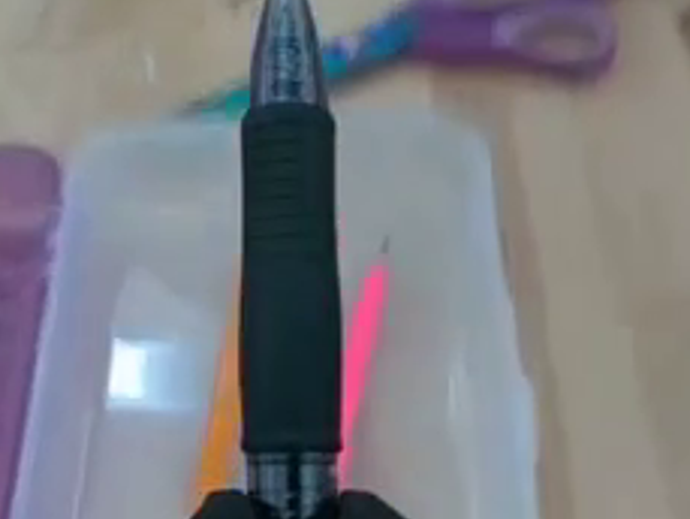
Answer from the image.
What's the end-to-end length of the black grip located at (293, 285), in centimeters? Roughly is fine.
4 centimeters
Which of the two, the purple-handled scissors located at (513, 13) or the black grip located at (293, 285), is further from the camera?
the purple-handled scissors
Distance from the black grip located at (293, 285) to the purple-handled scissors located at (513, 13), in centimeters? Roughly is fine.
31 centimeters
